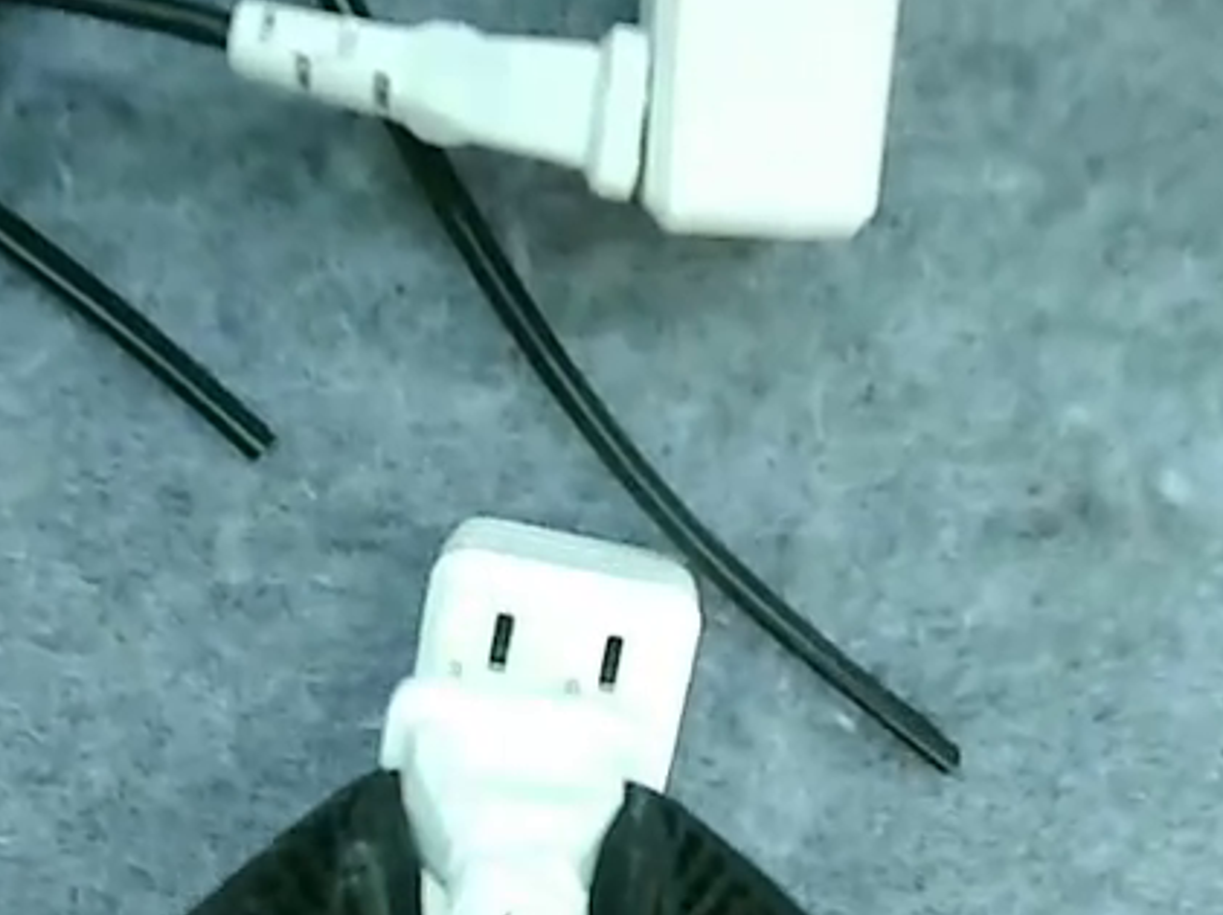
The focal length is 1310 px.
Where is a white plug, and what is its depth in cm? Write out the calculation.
Location: (541, 704)
Edge pixels: (382, 747), (619, 807)
Apparent size = √((619 − 382)² + (807 − 747)²) = 244 px
Actual size ≈ 2.5 cm
Depth = focal length × actual size / apparent size = 1310 × 2.5 / 244 = 13.4 cm
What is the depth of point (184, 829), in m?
0.164
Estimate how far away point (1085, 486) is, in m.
0.145
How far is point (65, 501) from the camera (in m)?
0.151
